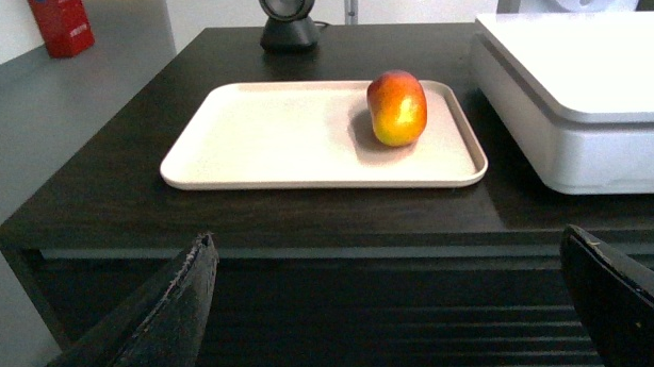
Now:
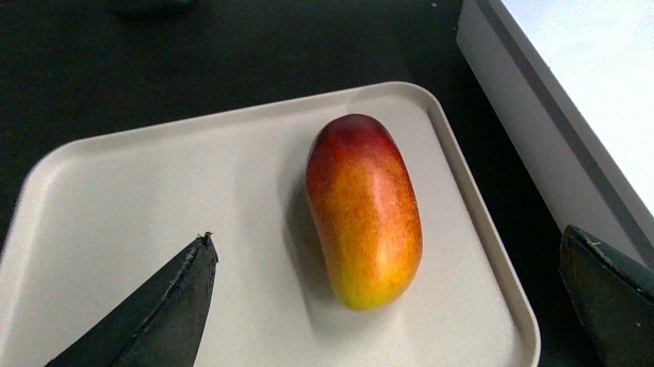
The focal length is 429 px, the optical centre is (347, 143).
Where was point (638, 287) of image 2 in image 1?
on the gripper
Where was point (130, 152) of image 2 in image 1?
[265, 95]
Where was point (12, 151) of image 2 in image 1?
[198, 90]
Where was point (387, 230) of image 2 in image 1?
[407, 98]
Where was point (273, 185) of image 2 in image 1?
[345, 113]
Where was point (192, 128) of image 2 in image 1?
[303, 88]
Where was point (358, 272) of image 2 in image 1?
[389, 112]
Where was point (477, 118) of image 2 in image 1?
[473, 103]
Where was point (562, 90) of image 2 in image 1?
[505, 50]
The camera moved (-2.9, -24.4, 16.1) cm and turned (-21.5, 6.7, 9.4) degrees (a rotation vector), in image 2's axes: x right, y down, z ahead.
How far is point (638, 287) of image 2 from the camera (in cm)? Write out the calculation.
Same point in image 1: it moves with the camera, so can't triangulate
Depth by eye ≈ 7.6 cm
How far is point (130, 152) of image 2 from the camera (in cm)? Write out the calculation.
Same point in image 1: (265, 95)
Lens distortion: small
Without the rotation = (265, 95) rotated by (21.5, -6.7, -9.4) degrees = (175, -66)
Disparity in y = -66 - 152 = -218 px
Pixels from centre = -66 - 143 = -209 px
Depth = (focal length * move down - pixels from centre * move ahead) / disparity = (429 * (-24.4) - (-209) * 16.1) / (-218) = (-10467.6 - (-3364.9)) / (-218) = -7102.7 / (-218) = 32.6 cm
